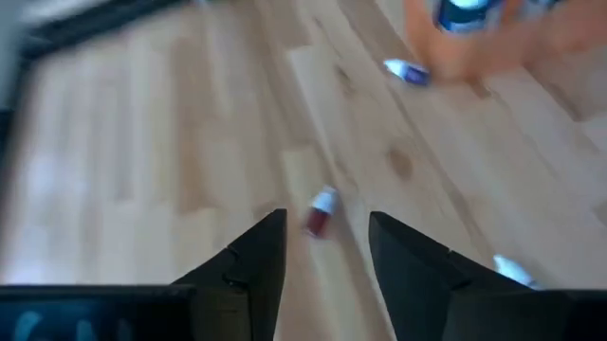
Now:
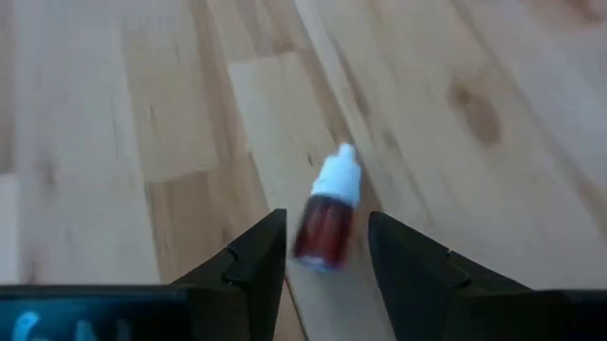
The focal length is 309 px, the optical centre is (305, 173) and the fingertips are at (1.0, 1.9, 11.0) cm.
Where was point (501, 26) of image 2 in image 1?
[422, 110]
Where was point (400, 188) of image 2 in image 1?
[357, 208]
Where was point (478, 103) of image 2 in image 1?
[401, 158]
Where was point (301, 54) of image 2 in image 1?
[313, 143]
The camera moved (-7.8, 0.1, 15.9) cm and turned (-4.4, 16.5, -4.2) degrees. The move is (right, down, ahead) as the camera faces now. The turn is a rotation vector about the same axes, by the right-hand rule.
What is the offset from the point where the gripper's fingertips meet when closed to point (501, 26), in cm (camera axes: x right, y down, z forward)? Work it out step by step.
Match in image 1: (422, 110)
Lens distortion: small
Corrected for the turn = (422, 110) rotated by (4.4, -16.5, 4.2) degrees = (334, 95)
Shift in x = 334 − 501 = -167 px
Pixels from centre = 334 − 305 = 29 px
Depth = (focal length × move right − pixels from centre × move ahead) / shift = (309 × (-7.8) − 29 × 15.9) / (-167) = (-2410.2 − 461.1) / (-167) = -2871.3 / (-167) = 17.2 cm
Right of the camera ≈ 11.1 cm
Down from the camera ≈ -8.4 cm
From the fingertips = (right, down, depth) − fingertips = (11.1, -8.4, 17.2) − (1.0, 1.9, 11.0) = (10.1, -10.3, 6.2) cm
Between the fingers? no
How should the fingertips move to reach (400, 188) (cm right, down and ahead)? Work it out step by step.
Match in image 1: (357, 208)
Lens distortion: small
Corrected for the turn = (357, 208) rotated by (4.4, -16.5, 4.2) degrees = (266, 184)
Shift in x = 266 − 400 = -134 px
Pixels from centre = 266 − 305 = -39 px
Depth = (focal length × move right − pixels from centre × move ahead) / shift = (309 × (-7.8) − (-39) × 15.9) / (-134) = (-2410.2 − (-620.1)) / (-134) = -1790.1 / (-134) = 13.4 cm
Right of the camera = (x − centre x) × depth / focal length = (400 − 305) × 13.4 / 309 = 4.1 cm
Down from the camera = (y − centre y) × depth / focal length = (188 − 173) × 13.4 / 309 = 0.7 cm
From the fingertips = (right, down, depth) − fingertips = (4.1, 0.7, 13.4) − (1.0, 1.9, 11.0) = (3.1, -1.2, 2.4) cm
Between the fingers? no
